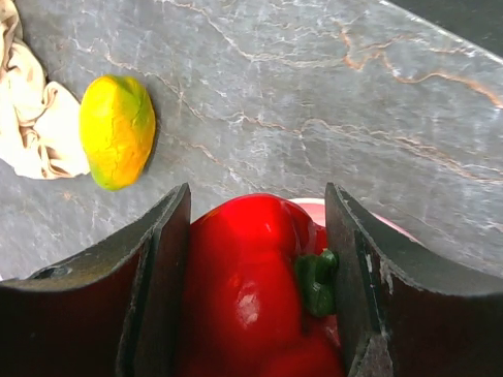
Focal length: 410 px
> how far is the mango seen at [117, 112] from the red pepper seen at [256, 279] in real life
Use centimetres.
25.7 cm
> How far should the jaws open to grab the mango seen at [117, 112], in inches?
2.4 in
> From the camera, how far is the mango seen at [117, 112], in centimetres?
32.5 cm
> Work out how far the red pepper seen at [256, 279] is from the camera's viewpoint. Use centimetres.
10.6 cm
